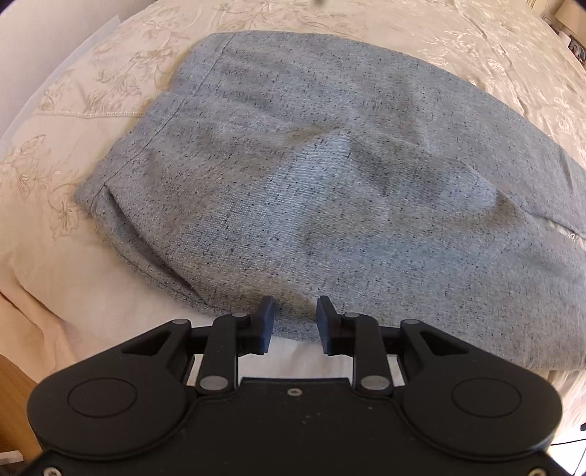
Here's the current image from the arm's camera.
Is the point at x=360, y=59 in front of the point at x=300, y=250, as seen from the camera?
no
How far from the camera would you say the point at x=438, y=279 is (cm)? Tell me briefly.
The depth of the point at x=438, y=279 is 19.4 cm.
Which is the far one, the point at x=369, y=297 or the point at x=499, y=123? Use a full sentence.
For the point at x=369, y=297 versus the point at x=499, y=123, the deeper object is the point at x=499, y=123.
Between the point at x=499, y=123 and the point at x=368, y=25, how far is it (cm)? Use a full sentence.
The real-world distance between the point at x=368, y=25 and the point at x=499, y=123 is approximately 26.8 cm.
